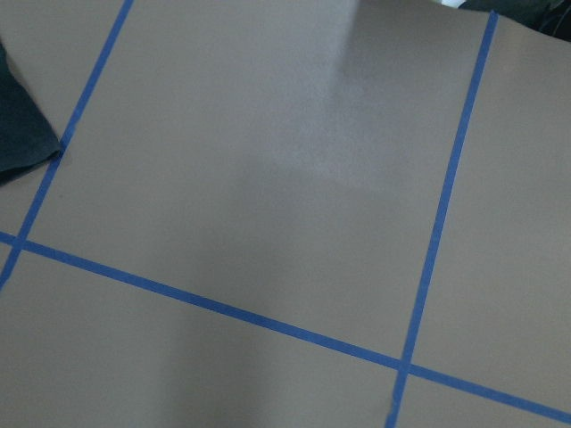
What's the distance from my viewpoint to pixel [358, 46]?
0.460 m.

What depth does the camera see pixel [500, 341] at?
0.404 m.

Compute the depth of pixel [400, 333] in camera coordinates.
0.403 m.

Distance of pixel [217, 242] from camera < 1 m?
Yes.

I'd like to know the distance between pixel [82, 140] and pixel [6, 192].
0.092 m.

please estimate depth for pixel [6, 192]
0.421 m.

